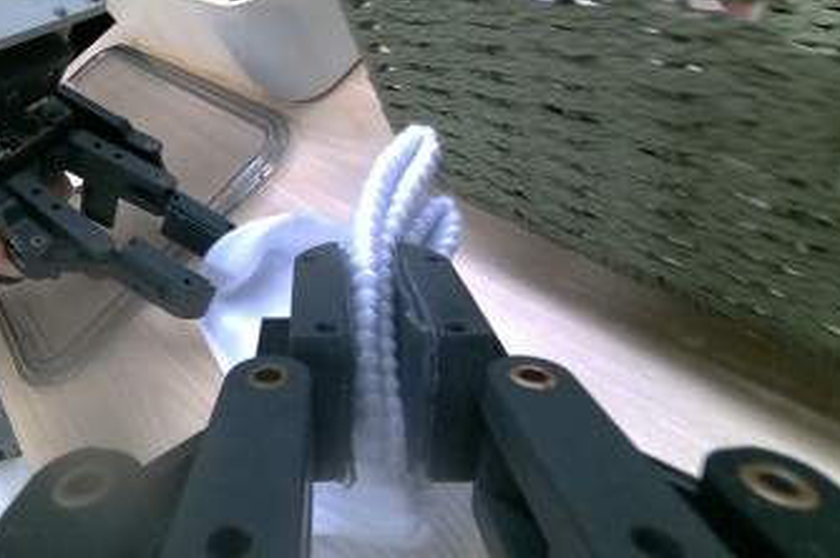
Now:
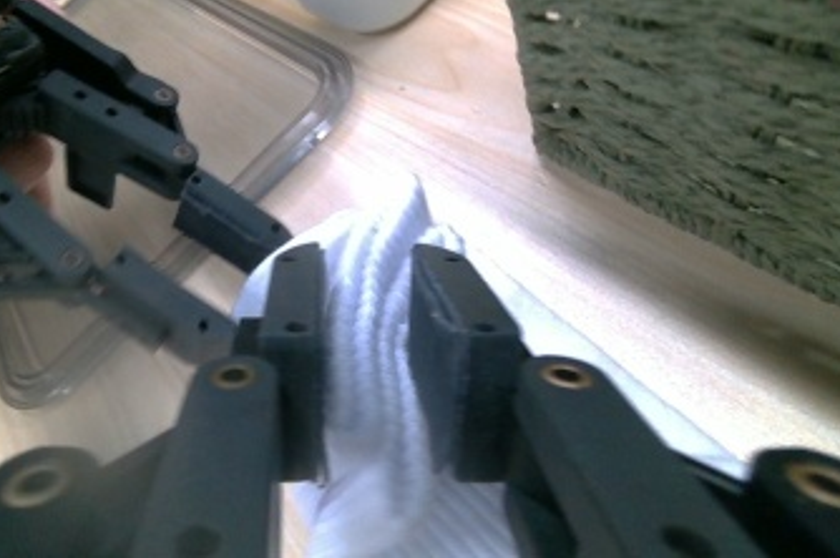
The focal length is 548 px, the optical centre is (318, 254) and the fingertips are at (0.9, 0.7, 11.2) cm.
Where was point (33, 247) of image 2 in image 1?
[76, 236]
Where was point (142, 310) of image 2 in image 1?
[146, 273]
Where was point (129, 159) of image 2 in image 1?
[129, 187]
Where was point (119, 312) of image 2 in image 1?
[131, 277]
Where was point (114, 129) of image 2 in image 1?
[120, 167]
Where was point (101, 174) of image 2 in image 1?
[108, 200]
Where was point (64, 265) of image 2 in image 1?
[97, 245]
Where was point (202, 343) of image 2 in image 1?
[186, 294]
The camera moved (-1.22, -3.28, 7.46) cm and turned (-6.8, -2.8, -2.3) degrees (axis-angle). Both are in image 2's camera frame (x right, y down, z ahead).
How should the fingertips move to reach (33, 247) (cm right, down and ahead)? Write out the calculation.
In image 1: (76, 236)
Lens distortion: small
With the camera's turn undone = (76, 236) rotated by (6.8, 2.8, 2.3) degrees = (107, 162)
Shift in y = 162 - 247 = -85 px
Pixels from centre = 162 - 254 = -92 px
Depth = (focal length * move down - pixels from centre * move ahead) / shift = (548 * (-3.28) - (-92) * 7.46) / (-85) = (-1797.44 - (-686.32)) / (-85) = -1111.12 / (-85) = 13.1 cm
Right of the camera = (x - centre x) * depth / focal length = (33 - 318) * 13.1 / 548 = -6.8 cm
Down from the camera = (y - centre y) * depth / focal length = (247 - 254) * 13.1 / 548 = -0.2 cm
Offset = (right, down, depth) - fingertips = (-6.8, -0.2, 13.1) - (0.9, 0.7, 11.2) = (-7.7, -0.9, 1.9) cm
Between the fingers? no
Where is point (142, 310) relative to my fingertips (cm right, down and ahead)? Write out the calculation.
In image 1: (146, 273)
Lens distortion: small
With the camera's turn undone = (146, 273) rotated by (6.8, 2.8, 2.3) degrees = (175, 202)
Shift in y = 202 - 310 = -108 px
Pixels from centre = 202 - 254 = -52 px
Depth = (focal length * move down - pixels from centre * move ahead) / shift = (548 * (-3.28) - (-52) * 7.46) / (-108) = (-1797.44 - (-387.92)) / (-108) = -1409.52 / (-108) = 13.1 cm
Right of the camera = (x - centre x) * depth / focal length = (142 - 318) * 13.1 / 548 = -4.2 cm
Down from the camera = (y - centre y) * depth / focal length = (310 - 254) * 13.1 / 548 = 1.3 cm
Offset = (right, down, depth) - fingertips = (-4.2, 1.3, 13.1) - (0.9, 0.7, 11.2) = (-5.1, 0.6, 1.9) cm
Between the fingers? no
